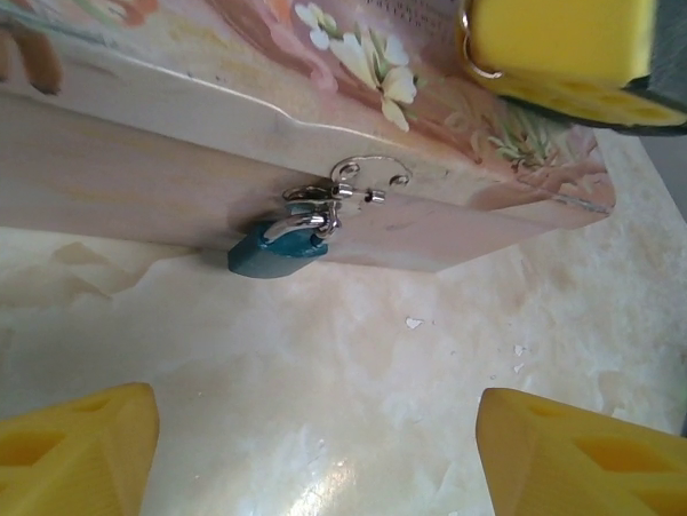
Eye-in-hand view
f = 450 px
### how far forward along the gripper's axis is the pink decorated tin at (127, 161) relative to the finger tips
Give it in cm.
Close to 2.8 centimetres.

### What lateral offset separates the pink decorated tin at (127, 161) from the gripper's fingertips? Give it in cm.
Estimate: 4.3 centimetres to the left.

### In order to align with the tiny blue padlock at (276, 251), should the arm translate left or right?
From what I can see, left.

